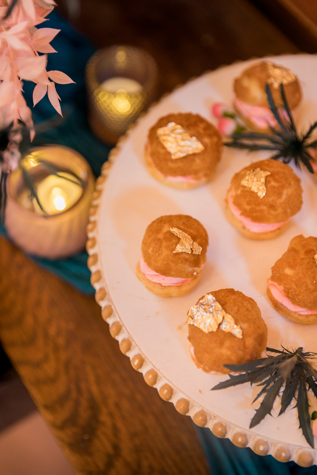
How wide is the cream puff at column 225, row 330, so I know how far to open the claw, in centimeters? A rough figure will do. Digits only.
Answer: 5
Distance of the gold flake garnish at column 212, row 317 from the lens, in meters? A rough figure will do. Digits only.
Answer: 0.32
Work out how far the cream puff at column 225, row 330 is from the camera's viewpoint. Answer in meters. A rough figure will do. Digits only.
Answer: 0.32
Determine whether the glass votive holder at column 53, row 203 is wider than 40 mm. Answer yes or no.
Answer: yes
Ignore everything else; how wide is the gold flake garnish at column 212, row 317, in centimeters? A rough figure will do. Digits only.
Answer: 2
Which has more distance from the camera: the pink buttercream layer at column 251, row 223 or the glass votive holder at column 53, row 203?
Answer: glass votive holder
